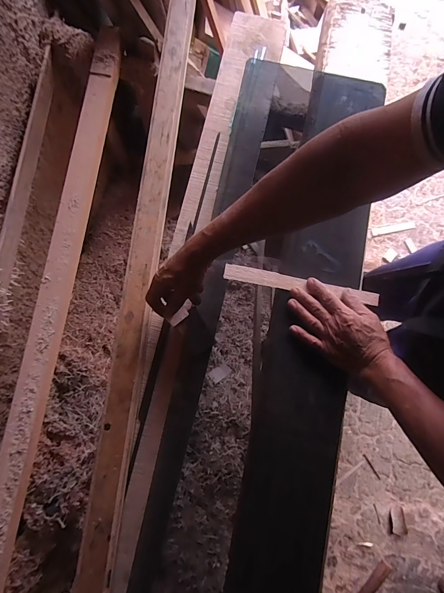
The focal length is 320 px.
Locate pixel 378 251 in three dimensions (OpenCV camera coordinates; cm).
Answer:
(61.4, -17.6, 125.1)

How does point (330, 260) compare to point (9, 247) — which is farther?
point (9, 247)

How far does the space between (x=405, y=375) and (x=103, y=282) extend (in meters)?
0.841

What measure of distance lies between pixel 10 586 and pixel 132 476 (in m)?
0.538

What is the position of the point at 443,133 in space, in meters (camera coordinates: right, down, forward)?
(0.154, -0.113, 0.222)

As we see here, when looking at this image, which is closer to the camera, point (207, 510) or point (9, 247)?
point (9, 247)

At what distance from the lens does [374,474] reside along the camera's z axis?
3.660 ft

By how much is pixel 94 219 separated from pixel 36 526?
85.3 cm

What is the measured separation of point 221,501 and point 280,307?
2.625 feet

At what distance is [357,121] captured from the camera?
28.8 cm

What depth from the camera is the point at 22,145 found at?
0.684m

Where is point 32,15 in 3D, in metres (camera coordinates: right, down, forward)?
(-0.400, -0.593, 0.673)

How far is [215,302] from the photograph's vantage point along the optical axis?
57.0 centimetres

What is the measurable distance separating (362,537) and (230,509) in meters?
0.471

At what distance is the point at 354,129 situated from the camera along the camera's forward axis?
0.951ft

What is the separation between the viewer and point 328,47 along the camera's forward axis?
0.630 m

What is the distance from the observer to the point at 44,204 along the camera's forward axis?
0.817 metres

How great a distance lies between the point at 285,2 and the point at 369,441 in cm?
188.7

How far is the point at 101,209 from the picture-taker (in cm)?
108.9

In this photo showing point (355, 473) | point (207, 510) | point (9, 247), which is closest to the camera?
point (9, 247)

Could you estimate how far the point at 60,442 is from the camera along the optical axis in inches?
30.52

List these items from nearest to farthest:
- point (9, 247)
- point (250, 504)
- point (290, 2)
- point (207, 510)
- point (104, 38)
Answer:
point (250, 504)
point (9, 247)
point (104, 38)
point (207, 510)
point (290, 2)

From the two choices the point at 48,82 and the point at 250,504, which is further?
the point at 48,82
